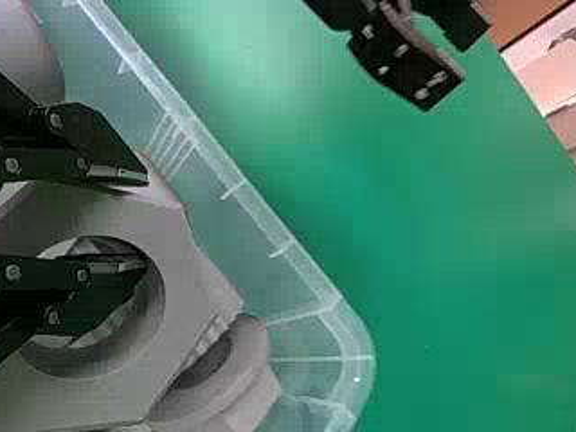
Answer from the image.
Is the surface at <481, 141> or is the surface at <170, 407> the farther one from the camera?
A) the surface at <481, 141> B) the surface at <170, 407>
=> A
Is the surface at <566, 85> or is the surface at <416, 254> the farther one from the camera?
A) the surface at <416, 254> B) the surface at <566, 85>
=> B
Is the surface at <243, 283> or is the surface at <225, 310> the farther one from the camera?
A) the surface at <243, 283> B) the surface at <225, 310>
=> A
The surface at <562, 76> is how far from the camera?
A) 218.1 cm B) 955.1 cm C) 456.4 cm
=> A
